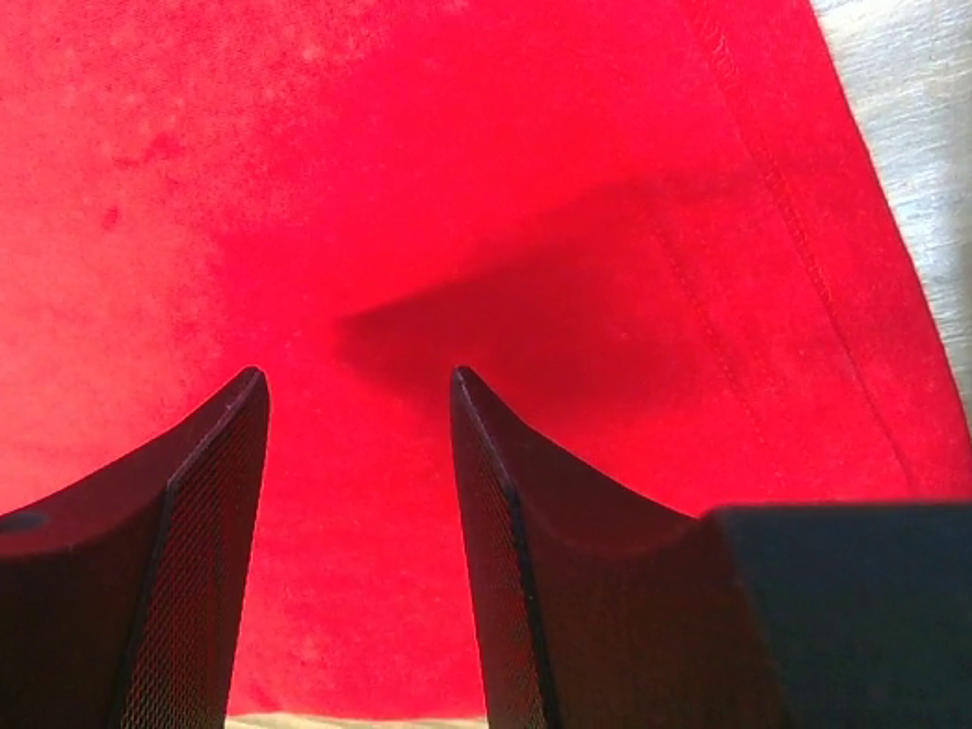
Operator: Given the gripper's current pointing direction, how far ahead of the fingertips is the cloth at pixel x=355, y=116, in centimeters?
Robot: 4.2 cm
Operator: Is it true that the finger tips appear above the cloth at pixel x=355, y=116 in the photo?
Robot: no
